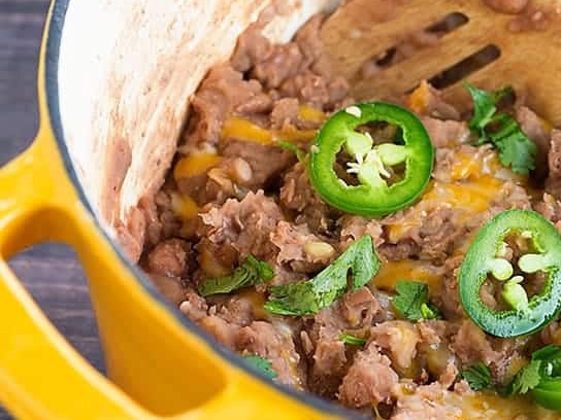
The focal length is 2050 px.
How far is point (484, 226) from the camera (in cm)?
47.7
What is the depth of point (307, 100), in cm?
52.0
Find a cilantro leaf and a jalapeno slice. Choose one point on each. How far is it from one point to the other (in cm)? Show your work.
Cilantro leaf: at (327, 281), depth ≈ 46.9 cm
Jalapeno slice: at (516, 274), depth ≈ 47.4 cm
Difference in the image plane ≈ 4.4 cm
Depth difference = 47.4 − 46.9 = 0.5 cm
Distance = √(difference in the image plane² + depth difference²) = √(4.4² + 0.5²) = 4.4 cm
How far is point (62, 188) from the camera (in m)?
0.387
